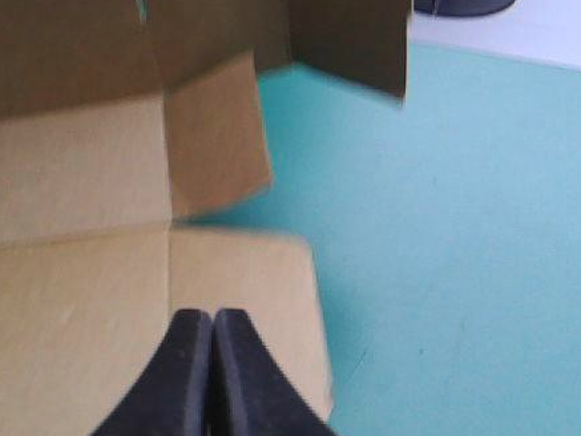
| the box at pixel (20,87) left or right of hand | left |
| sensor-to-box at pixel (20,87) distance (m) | 0.430 |
